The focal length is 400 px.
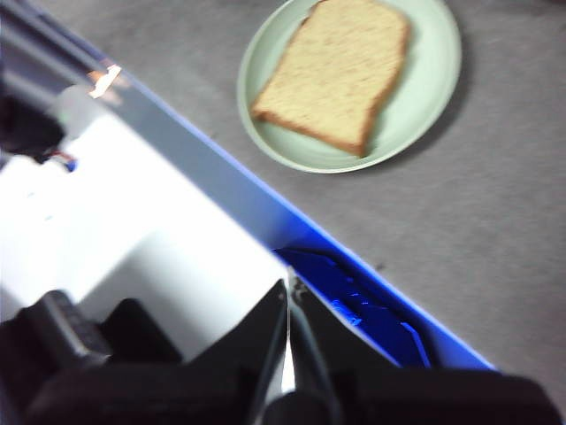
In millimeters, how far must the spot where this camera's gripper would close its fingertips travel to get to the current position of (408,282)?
206

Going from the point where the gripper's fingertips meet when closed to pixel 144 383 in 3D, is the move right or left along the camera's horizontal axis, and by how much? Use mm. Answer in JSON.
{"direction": "left", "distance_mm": 20}

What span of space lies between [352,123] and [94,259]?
1.009 feet

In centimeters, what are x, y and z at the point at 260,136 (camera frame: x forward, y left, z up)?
(37.9, 2.8, 7.1)

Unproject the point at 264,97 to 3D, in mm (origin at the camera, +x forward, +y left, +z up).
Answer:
(377, 24, 107)

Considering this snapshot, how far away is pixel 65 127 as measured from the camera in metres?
0.503

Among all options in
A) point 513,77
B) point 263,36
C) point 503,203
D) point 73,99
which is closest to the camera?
point 503,203

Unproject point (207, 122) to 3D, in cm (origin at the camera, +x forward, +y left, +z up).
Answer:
(42.9, 8.9, 9.5)

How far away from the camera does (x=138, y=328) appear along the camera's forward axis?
0.389 meters

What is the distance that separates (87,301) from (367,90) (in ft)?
1.157

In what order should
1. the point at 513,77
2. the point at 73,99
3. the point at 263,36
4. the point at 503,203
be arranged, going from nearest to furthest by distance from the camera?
the point at 503,203 < the point at 513,77 < the point at 263,36 < the point at 73,99

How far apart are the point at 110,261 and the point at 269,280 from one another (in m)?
0.183

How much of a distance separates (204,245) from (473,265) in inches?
9.44

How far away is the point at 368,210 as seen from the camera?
0.341m

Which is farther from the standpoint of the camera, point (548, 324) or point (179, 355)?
point (179, 355)

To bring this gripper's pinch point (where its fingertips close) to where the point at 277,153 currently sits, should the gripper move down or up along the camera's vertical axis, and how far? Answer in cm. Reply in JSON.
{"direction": "up", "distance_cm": 7.9}

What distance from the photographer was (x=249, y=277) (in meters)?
0.369

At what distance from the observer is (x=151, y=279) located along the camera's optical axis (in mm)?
402

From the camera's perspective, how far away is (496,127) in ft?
1.047

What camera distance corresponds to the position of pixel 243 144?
1.332 ft

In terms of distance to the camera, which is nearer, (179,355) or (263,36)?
(179,355)

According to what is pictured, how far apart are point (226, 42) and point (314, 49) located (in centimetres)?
12.5

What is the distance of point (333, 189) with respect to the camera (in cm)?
35.8

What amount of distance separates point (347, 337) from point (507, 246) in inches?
9.94

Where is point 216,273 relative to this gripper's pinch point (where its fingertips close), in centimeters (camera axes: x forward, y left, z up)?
(24.6, 7.0, -3.3)

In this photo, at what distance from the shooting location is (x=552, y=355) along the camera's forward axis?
0.270 metres

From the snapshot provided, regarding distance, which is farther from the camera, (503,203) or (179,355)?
(179,355)
